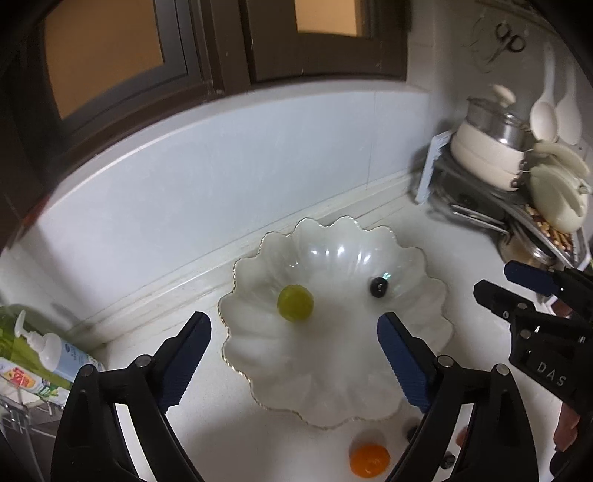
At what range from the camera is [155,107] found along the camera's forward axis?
238 millimetres

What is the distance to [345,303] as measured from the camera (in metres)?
0.314

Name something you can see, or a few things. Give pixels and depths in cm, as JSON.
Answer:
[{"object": "green fruit", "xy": [295, 302], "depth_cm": 27.8}, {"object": "bowl", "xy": [335, 402], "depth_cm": 20.4}]

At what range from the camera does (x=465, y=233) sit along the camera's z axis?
1.288 ft

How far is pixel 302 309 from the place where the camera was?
28.1 centimetres

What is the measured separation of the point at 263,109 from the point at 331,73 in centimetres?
17.2

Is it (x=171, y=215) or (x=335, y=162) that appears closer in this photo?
(x=171, y=215)

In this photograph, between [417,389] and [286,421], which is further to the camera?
[286,421]

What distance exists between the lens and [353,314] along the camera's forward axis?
0.992 feet

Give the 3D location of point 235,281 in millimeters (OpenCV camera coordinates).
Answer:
(-75, 38, 285)

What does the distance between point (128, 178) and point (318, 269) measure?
0.942 ft

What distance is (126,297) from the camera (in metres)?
0.280

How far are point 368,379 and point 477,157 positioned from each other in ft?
1.311

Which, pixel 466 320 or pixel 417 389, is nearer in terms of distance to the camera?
pixel 417 389

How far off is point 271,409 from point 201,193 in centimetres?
25.2

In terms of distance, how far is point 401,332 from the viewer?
88 mm

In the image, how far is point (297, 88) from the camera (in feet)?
0.837

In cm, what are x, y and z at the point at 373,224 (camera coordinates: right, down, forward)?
(15.6, -5.4, 42.4)
